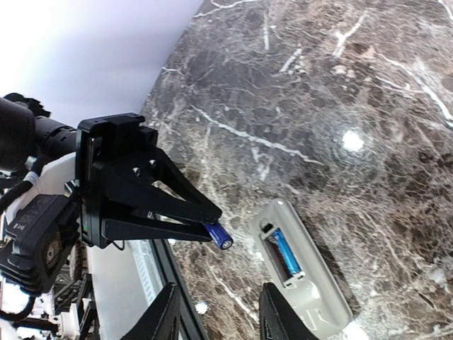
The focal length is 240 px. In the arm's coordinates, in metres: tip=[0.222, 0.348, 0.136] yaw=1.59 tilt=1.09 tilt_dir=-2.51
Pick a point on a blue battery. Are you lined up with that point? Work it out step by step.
Blue battery: pixel (293, 265)
Where the gripper would land if it went straight down: (327, 272)
Error right in the image ≈ -0.030 m
Error up in the image ≈ 0.007 m
Image right, in the arm's axes = (cos(yaw), sin(yaw)) = (cos(1.59), sin(1.59)) = (-0.019, 1.000)
Image up, in the arm's axes = (-sin(yaw), cos(yaw)) = (-1.000, -0.019)
Move = error right × image right + error up × image up = -0.030 × (-0.019, 1.000) + 0.007 × (-1.000, -0.019) = (-0.006, -0.030) m
New position = tip + move = (0.222, 0.348) + (-0.006, -0.030) = (0.216, 0.318) m
Distance to move = √((-0.006)² + (-0.030)²) = 0.031 m
Lined up (within 0.02 m)? 0.031 ≥ 0.02, so no
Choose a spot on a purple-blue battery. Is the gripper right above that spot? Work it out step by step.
Purple-blue battery: pixel (222, 239)
Where the gripper would land if it went straight down: (327, 272)
Error right in the image ≈ -0.034 m
Error up in the image ≈ 0.028 m
Image right, in the arm's axes = (cos(yaw), sin(yaw)) = (cos(1.59), sin(1.59)) = (-0.019, 1.000)
Image up, in the arm's axes = (-sin(yaw), cos(yaw)) = (-1.000, -0.019)
Move = error right × image right + error up × image up = -0.034 × (-0.019, 1.000) + 0.028 × (-1.000, -0.019) = (-0.027, -0.035) m
New position = tip + move = (0.222, 0.348) + (-0.027, -0.035) = (0.195, 0.313) m
Distance to move = √((-0.027)² + (-0.035)²) = 0.044 m
Lined up (within 0.02 m)? 0.044 ≥ 0.02, so no
